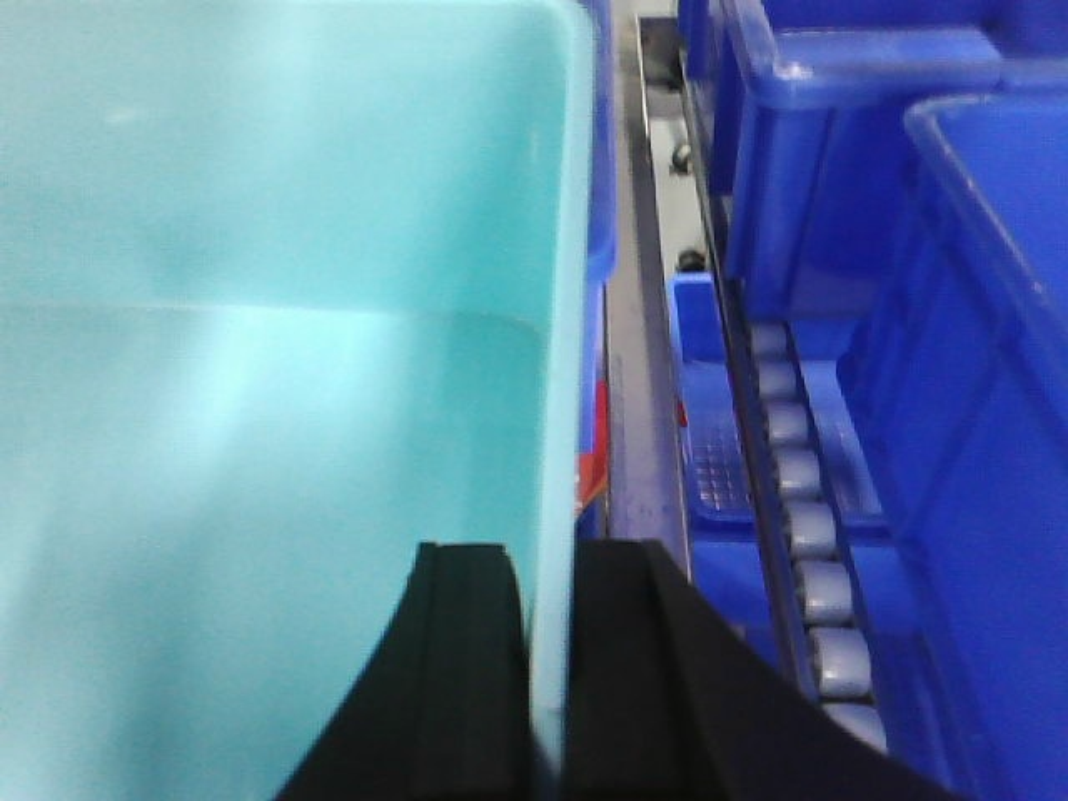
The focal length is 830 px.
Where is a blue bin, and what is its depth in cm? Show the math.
Pixel: (955, 367)
Edges: (953, 100), (953, 721)
Size in pixels = 721 - 100 = 621 px
True size ≈ 27.2 cm
Depth = focal length * true size / size in pixels = 830 * 27.2 / 621 = 36.4 cm
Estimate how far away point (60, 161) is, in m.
0.23
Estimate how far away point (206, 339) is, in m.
0.25
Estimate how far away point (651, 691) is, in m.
0.08
